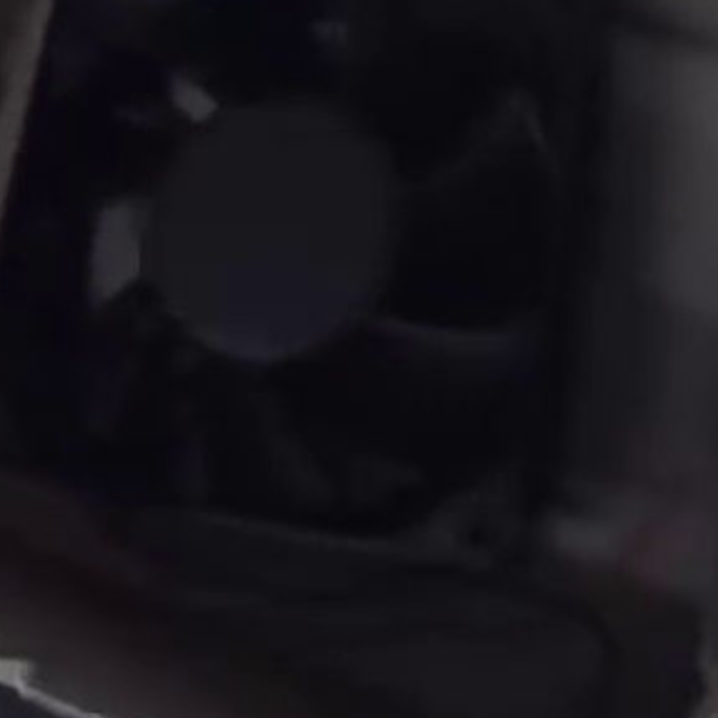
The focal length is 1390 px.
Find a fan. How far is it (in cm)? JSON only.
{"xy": [293, 238], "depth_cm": 21.5}
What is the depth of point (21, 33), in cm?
27.5
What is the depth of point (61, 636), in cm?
19.0
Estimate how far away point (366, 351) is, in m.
0.217
